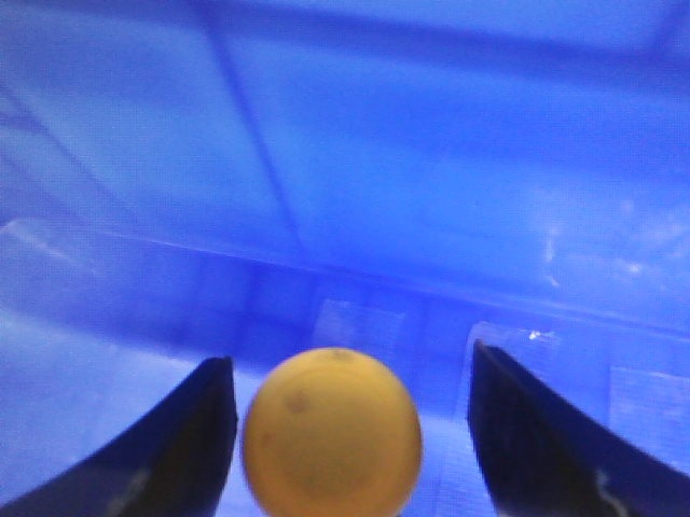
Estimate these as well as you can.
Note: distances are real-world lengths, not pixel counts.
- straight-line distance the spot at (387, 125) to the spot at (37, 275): 6.4 in
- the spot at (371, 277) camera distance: 7.4 in
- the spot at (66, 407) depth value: 7.2 in
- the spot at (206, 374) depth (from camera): 4.0 in
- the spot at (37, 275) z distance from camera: 7.9 in
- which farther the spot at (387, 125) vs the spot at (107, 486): the spot at (387, 125)
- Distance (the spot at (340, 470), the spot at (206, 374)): 1.2 in
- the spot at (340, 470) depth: 4.0 in
